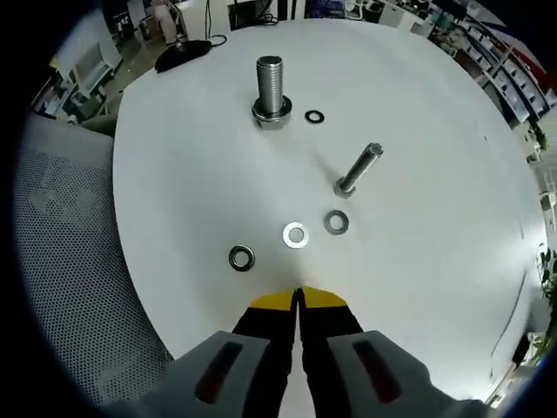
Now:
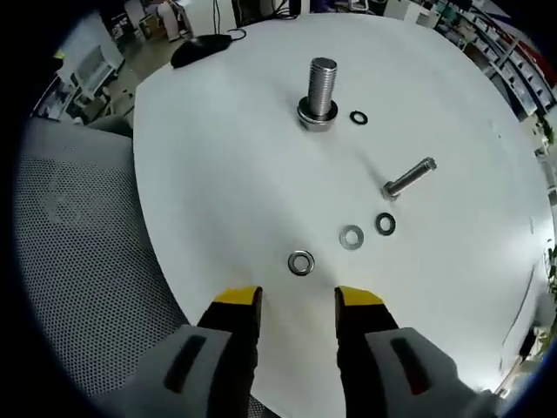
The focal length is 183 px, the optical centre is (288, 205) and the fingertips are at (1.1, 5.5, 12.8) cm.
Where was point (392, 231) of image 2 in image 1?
[344, 229]
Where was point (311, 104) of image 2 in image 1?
[263, 102]
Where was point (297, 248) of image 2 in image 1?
[237, 243]
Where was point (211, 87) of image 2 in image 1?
[185, 91]
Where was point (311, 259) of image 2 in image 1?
[251, 254]
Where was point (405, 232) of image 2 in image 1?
[359, 229]
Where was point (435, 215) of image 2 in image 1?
[397, 214]
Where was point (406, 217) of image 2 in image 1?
[360, 214]
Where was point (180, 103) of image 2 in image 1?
[157, 106]
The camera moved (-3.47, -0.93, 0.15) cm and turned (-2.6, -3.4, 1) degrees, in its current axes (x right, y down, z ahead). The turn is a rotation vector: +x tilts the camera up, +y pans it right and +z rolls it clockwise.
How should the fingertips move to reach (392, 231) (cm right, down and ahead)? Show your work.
Match in image 1: (344, 229)
Lens distortion: too large to triangulate
Estimated depth ≈ 13.7 cm
Right of the camera ≈ 8.8 cm
Down from the camera ≈ 2.2 cm
Offset = (right, down, depth) - fingertips = (8.8, 2.2, 13.7) - (1.1, 5.5, 12.8) = (7.7, -3.3, 0.9) cm
Would closing now pinch that exact spot? no
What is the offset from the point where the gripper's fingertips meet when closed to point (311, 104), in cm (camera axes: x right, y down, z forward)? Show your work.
Match in image 1: (263, 102)
Lens distortion: too large to triangulate
Estimated depth ≈ 13.3 cm
Right of the camera ≈ 1.9 cm
Down from the camera ≈ -8.2 cm
Offset = (right, down, depth) - fingertips = (1.9, -8.2, 13.3) - (1.1, 5.5, 12.8) = (0.8, -13.7, 0.5) cm
Would closing now pinch that exact spot? no
